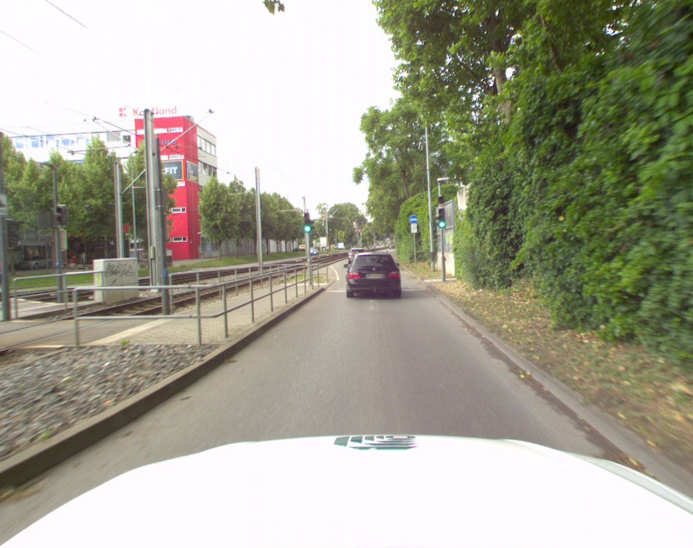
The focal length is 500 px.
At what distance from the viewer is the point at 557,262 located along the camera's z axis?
6.92 m

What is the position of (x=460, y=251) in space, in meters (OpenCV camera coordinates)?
(3.73, -0.75, 16.02)

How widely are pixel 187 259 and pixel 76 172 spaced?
3280cm

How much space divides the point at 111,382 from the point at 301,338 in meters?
3.69

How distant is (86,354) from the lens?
765 centimetres

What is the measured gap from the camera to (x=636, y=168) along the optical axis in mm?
4448

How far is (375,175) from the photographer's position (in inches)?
1799

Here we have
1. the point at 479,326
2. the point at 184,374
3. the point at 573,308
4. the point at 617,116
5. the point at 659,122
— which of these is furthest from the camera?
the point at 479,326

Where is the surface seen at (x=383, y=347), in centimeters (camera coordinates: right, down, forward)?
(61, 114, 792)

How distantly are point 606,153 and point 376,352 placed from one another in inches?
166

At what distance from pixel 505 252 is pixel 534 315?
4113 millimetres

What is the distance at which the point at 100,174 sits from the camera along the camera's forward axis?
46.8 metres

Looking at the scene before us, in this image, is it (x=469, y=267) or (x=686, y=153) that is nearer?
(x=686, y=153)

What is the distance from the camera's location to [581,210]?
21.9ft

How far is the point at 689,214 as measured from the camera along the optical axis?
148 inches

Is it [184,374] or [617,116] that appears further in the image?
[184,374]

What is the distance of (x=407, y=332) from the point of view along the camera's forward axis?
30.7ft

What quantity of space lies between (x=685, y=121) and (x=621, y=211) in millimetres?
934

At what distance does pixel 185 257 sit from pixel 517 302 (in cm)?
7419

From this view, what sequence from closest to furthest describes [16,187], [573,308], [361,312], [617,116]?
[617,116]
[573,308]
[361,312]
[16,187]

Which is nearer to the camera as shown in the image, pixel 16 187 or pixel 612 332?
pixel 612 332

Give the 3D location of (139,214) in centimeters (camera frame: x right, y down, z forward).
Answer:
(-2031, -591, 4991)

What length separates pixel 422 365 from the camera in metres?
6.61
